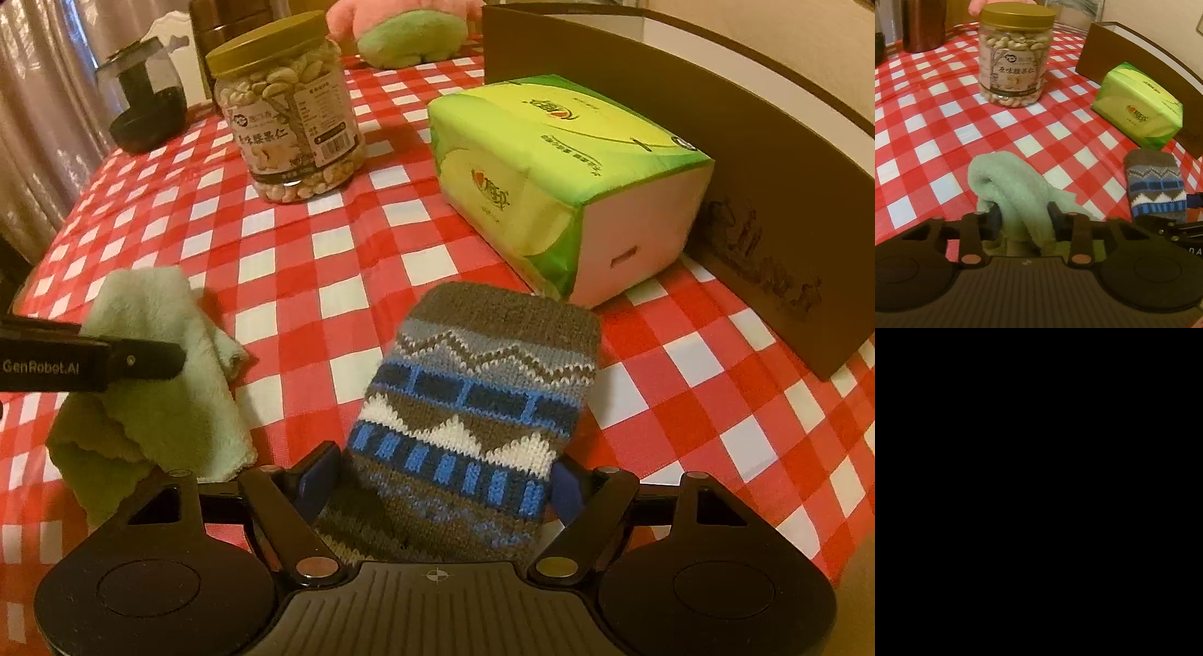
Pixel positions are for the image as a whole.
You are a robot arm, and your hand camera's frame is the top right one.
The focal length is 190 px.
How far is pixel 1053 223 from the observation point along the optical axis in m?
0.11

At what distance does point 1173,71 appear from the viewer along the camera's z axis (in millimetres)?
237

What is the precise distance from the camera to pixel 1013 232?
0.12 m

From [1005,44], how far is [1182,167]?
352 millimetres

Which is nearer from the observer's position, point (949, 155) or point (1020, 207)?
point (1020, 207)

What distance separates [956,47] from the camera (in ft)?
1.10

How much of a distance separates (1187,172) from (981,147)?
1.176ft

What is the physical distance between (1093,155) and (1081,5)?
56.3cm

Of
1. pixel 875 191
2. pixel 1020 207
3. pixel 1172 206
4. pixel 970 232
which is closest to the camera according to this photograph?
pixel 970 232

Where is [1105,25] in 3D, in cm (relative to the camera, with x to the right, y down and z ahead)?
(16.4, -32.4, 33.7)

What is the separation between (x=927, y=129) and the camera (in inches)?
8.02

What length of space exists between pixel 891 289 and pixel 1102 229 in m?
0.10

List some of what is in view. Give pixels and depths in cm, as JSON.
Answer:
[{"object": "pale mint-green fleece cloth", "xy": [1016, 186], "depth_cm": 11.7}]

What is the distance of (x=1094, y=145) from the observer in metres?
0.25

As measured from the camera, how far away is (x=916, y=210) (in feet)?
0.49

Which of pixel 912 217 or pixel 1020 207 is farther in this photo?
pixel 912 217

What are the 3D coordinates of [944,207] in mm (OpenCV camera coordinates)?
(-90, 42, 160)

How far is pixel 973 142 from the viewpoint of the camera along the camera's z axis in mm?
210
